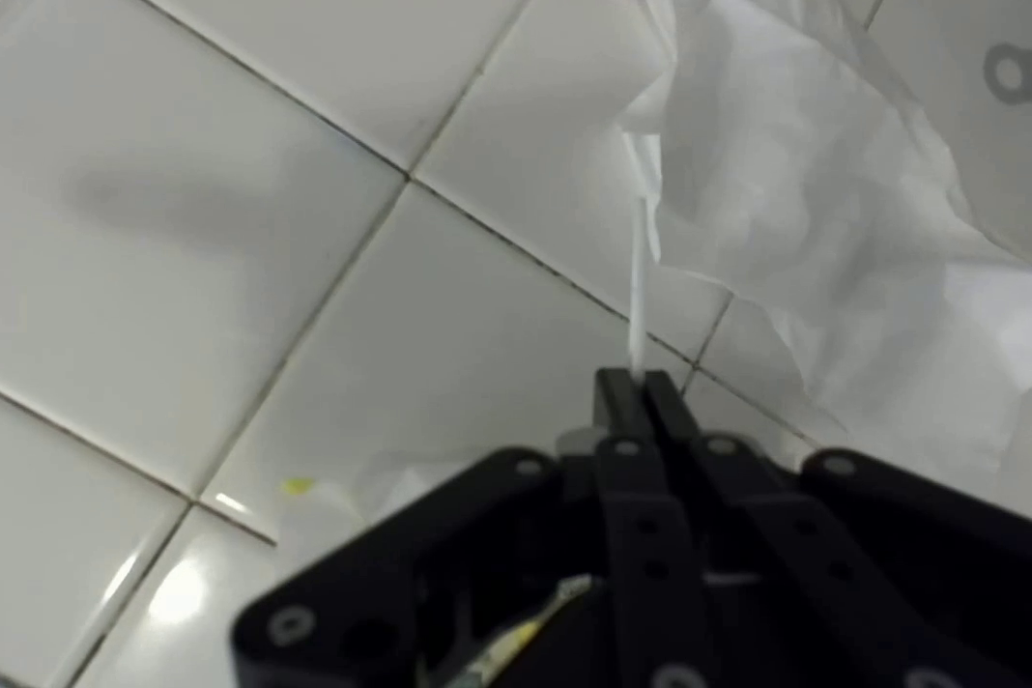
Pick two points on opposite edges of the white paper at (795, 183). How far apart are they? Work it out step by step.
True span ~ 19.7 cm
Edges: (657, 33), (1016, 424)
Span in the image = sqrt((1016 - 657)**2 + (424 - 33)**2) = 531 px
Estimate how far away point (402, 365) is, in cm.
20.8
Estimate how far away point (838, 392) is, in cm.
23.7
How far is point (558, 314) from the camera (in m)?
0.22
